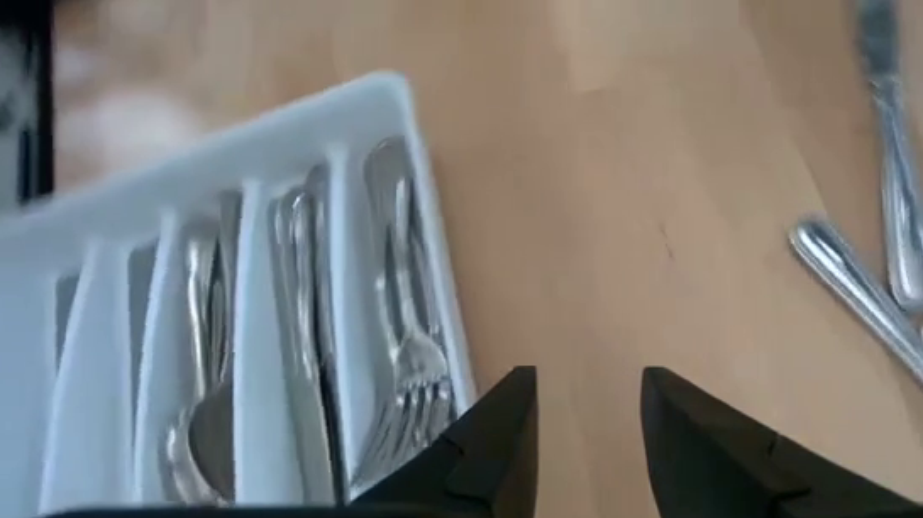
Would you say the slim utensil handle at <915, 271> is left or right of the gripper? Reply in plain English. Right, I think.
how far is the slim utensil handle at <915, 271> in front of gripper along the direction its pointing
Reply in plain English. The slim utensil handle at <915, 271>: 13.6 cm.
